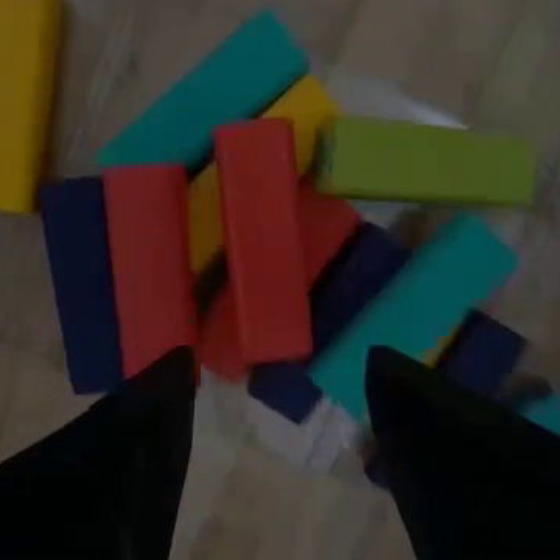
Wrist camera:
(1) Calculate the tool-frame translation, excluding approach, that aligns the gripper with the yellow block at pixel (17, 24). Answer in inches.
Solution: 3.2 inches to the left, 3.1 inches up
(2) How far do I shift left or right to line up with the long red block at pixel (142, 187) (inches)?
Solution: 1.6 inches to the left
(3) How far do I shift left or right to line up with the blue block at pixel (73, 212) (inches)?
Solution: 2.5 inches to the left
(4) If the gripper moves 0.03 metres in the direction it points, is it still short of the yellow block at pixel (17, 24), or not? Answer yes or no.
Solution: yes
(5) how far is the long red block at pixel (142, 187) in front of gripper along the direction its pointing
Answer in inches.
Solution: about 2.2 inches
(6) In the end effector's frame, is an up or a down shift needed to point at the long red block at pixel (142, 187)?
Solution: up
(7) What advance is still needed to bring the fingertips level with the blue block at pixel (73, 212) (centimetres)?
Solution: about 5.8 centimetres
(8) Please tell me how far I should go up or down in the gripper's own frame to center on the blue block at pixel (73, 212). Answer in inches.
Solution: 0.9 inches up
